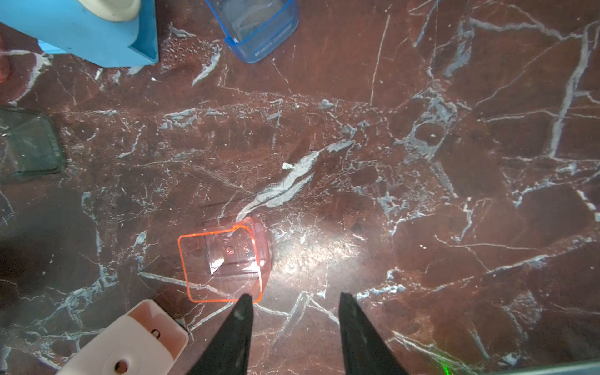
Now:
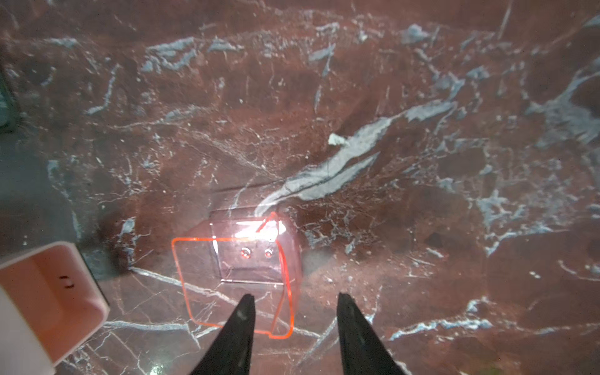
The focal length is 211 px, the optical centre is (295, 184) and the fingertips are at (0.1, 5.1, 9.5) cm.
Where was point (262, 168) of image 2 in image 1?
[241, 188]
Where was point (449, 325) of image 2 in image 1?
[377, 292]
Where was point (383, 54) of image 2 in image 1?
[309, 115]
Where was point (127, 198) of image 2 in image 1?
[142, 216]
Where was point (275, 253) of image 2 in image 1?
[251, 248]
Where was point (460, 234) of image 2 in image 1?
[372, 223]
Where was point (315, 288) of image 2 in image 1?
[282, 274]
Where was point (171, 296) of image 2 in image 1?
[171, 294]
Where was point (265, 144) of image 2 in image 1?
[241, 171]
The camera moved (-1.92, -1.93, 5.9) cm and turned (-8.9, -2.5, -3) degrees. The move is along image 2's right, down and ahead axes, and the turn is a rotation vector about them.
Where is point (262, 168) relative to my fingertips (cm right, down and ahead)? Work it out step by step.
In image 1: (241, 188)
Lens distortion: small, but non-square pixels can throw off triangulation
Depth ~ 12.2 cm
Right of the camera = (x - centre x) * depth / focal length = (262 - 295) * 12.2 / 211 = -1.9 cm
Down from the camera = (y - centre y) * depth / focal length = (168 - 184) * 12.2 / 211 = -0.9 cm
Offset = (right, down, depth) - fingertips = (-1.9, -0.9, 12.2) - (0.1, 5.1, 9.5) = (-2.0, -6.0, 2.7) cm
Between the fingers? no
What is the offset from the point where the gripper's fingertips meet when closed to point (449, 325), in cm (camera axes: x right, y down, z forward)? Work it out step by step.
In image 1: (377, 292)
Lens distortion: small
With the camera's turn undone = (377, 292) rotated by (8.9, 2.5, 3) degrees = (377, 259)
Parallax in x = 377 - 449 = -72 px
Pixels from centre = 377 - 295 = 82 px
Depth = (focal length * move right - pixels from centre * move ahead) / parallax = (211 * (-1.92) - 82 * 5.9) / (-72) = (-405.12 - 483.8) / (-72) = -888.92 / (-72) = 12.3 cm
Right of the camera ~ 9.0 cm
Down from the camera ~ 7.7 cm
Offset = (right, down, depth) - fingertips = (9.0, 7.7, 12.3) - (0.1, 5.1, 9.5) = (8.9, 2.6, 2.8) cm
Between the fingers? no
